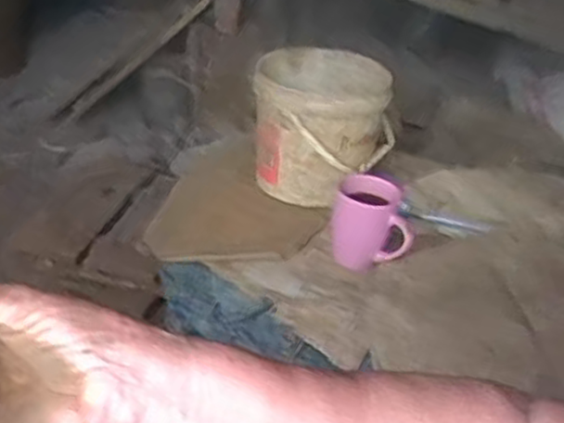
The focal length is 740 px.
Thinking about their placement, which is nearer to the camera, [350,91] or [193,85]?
[350,91]

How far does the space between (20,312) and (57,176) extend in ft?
6.03

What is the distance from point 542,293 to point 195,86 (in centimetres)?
141.6

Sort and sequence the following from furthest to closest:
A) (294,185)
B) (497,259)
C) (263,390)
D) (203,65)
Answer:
(203,65)
(294,185)
(497,259)
(263,390)

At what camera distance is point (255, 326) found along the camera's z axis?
0.94 metres

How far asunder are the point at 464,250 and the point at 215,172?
39.5 cm

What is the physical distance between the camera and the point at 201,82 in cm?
209.9

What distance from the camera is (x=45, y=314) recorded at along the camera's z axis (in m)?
0.31

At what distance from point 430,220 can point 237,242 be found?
27.2 cm

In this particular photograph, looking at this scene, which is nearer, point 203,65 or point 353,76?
point 353,76

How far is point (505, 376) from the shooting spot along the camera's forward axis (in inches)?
33.39

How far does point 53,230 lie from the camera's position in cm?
148.7

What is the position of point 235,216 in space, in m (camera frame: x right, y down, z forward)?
(-0.064, 0.007, 1.006)

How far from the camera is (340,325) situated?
0.90m

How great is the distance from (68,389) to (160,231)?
0.75 metres

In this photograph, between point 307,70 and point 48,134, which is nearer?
point 307,70

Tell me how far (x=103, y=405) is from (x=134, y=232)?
4.167 feet

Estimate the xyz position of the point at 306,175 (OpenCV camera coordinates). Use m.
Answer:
(0.034, -0.050, 1.031)

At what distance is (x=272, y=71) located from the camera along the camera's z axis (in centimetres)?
119.3

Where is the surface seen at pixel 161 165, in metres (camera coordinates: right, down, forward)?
(-0.333, -0.127, 2.036)

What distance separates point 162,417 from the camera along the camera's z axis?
0.32 m

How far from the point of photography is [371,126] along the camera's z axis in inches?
39.32

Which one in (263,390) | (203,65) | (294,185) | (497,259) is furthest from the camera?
(203,65)
